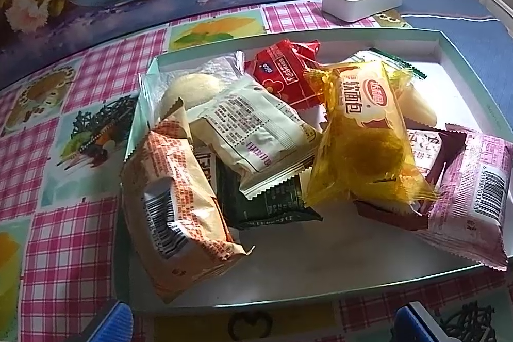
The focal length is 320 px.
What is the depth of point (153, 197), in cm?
14.7
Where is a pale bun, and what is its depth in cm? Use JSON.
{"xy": [187, 87], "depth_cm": 21.5}
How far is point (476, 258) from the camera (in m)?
0.15
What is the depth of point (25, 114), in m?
0.31
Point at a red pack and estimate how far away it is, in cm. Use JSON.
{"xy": [286, 67], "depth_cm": 21.2}
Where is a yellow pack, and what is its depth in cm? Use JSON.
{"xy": [363, 134], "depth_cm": 14.5}
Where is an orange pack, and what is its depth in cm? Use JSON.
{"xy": [177, 217], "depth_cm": 14.3}
